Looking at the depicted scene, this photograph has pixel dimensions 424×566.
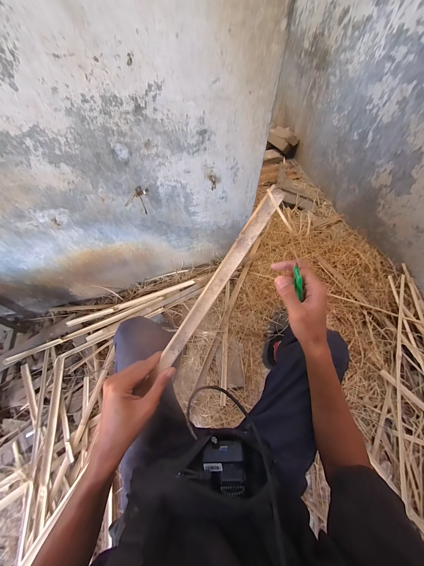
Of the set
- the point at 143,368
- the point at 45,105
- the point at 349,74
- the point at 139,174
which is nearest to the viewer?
the point at 143,368

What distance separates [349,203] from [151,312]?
4.057 ft

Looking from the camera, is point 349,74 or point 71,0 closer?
point 71,0

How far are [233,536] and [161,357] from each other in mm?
245

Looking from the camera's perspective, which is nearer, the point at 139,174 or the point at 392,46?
the point at 139,174

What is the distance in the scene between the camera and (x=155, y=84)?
46.6 cm

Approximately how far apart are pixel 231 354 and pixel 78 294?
0.784 m

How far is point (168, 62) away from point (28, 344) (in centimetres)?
113.9

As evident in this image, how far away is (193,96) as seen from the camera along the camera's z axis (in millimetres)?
505

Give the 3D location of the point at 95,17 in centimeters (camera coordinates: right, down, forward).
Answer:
(-20.1, -45.9, 36.8)

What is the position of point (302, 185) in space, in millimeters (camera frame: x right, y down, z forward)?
(588, -627, 1380)

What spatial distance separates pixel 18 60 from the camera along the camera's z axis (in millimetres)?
384

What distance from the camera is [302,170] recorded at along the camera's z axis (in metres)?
1.507

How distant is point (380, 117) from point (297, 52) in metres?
0.780

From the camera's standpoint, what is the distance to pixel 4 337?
3.182 feet

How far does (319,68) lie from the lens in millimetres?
1183

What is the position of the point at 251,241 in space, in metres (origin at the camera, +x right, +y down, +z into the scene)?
(0.060, -0.064, 0.327)

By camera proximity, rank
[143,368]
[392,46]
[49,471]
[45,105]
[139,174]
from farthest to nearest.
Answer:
[392,46] → [49,471] → [139,174] → [45,105] → [143,368]

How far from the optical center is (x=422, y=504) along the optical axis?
2.287 feet

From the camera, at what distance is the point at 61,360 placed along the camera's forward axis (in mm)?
909

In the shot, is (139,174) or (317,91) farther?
(317,91)

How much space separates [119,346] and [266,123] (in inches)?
28.22

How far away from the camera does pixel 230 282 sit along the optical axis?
1.064 meters
